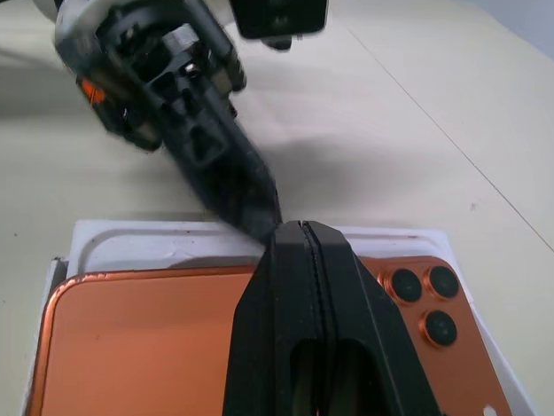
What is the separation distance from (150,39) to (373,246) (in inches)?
5.20

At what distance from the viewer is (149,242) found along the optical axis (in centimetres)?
12.4

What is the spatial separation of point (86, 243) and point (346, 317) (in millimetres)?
99

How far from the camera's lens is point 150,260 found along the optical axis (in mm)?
122

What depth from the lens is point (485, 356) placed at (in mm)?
139

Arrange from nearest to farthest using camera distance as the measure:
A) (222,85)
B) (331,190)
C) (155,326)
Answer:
(155,326)
(222,85)
(331,190)

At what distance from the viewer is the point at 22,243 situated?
5.99 inches

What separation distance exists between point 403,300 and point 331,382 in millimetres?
86

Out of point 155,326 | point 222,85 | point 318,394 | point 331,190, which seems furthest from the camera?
point 331,190

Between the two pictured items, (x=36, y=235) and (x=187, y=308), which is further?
(x=36, y=235)

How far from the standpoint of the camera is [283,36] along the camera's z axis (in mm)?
155

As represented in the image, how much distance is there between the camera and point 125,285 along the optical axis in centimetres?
10.9

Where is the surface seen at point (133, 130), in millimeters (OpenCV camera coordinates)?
(-57, -31, 138)

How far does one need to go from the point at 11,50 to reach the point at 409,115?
30.7 cm

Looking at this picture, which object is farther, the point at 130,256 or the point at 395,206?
the point at 395,206

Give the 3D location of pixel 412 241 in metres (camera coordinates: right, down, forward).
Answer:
(0.071, 0.018, 0.183)

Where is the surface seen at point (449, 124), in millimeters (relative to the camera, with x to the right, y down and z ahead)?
(154, -74, 313)

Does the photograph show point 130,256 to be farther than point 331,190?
No

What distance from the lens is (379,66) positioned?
35.6 centimetres

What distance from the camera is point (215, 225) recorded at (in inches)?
5.62

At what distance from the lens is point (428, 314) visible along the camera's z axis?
0.14 meters

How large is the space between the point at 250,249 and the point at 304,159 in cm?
10.2

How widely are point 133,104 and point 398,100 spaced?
25.4 centimetres
